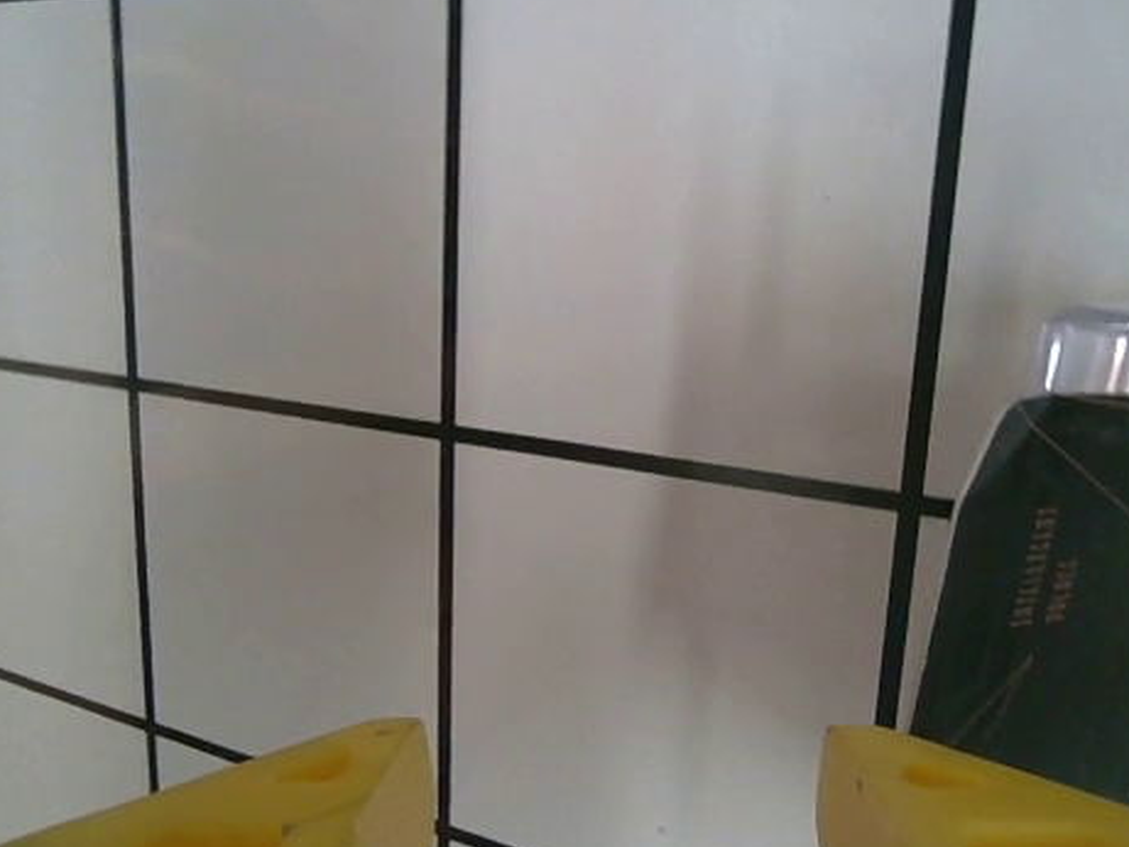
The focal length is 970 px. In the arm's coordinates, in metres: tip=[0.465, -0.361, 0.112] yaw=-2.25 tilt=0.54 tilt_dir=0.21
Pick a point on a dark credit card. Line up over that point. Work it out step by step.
Dark credit card: at (1086, 591)
Going straight down, the gripper lands at: (841, 538)
Error right in the image ≈ 0.041 m
Error up in the image ≈ 0.010 m (measured parallel to the ground, though from here the point appears below the landing spot)
Image right, in the arm's axes = (cos(yaw), sin(yaw)) = (cos(-2.25), sin(-2.25)) = (-0.628, -0.778)
Image up, in the arm's axes = (-sin(yaw), cos(yaw)) = (0.778, -0.628)
Move = error right × image right + error up × image up = 0.041 × (-0.628, -0.778) + 0.010 × (0.778, -0.628) = (-0.018, -0.038) m
Goal = tip + move = (0.465, -0.361) + (-0.018, -0.038) = (0.447, -0.399) m
Distance to move = √((-0.018)² + (-0.038)²) = 0.042 m
Lined up already (within 0.02 m)? 0.042 ≥ 0.02, so no
